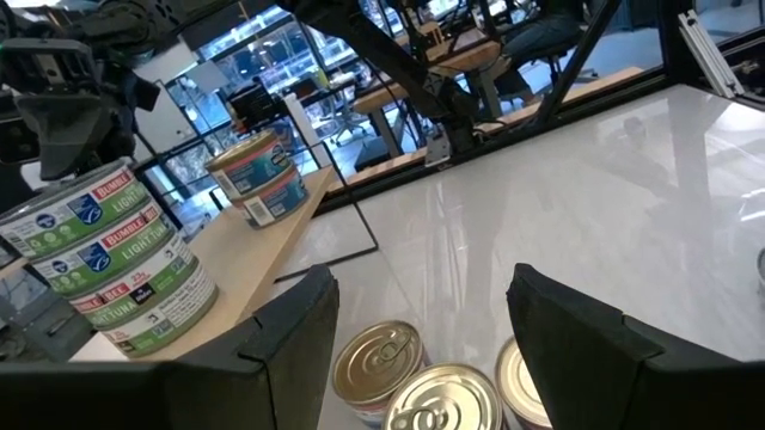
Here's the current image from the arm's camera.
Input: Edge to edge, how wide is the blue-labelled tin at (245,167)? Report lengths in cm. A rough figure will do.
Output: Roughly 5 centimeters.
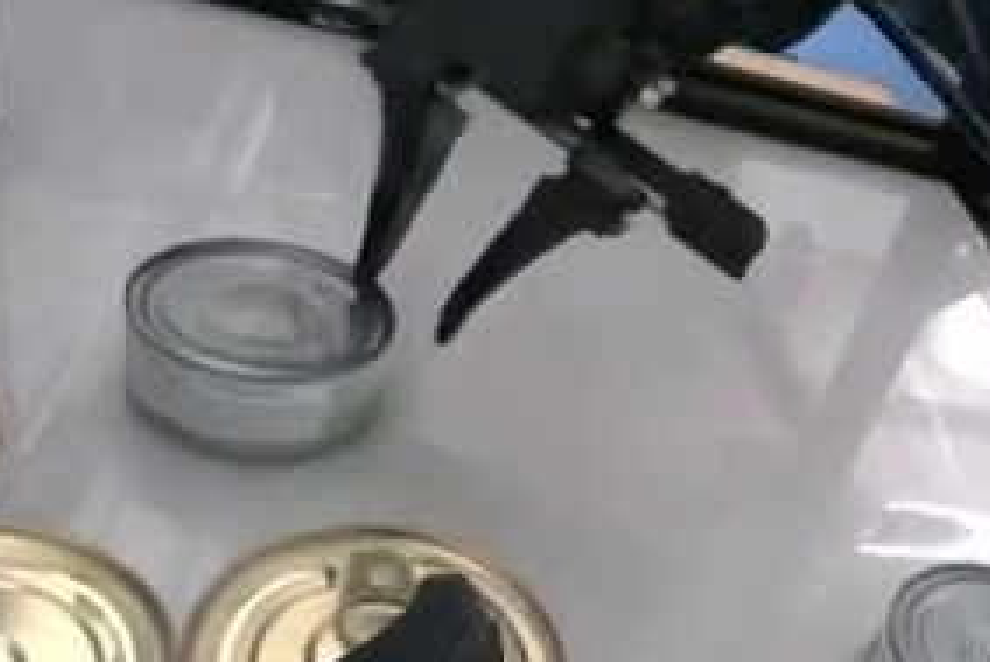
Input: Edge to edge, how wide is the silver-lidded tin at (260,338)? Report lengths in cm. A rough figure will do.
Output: Roughly 8 centimeters.
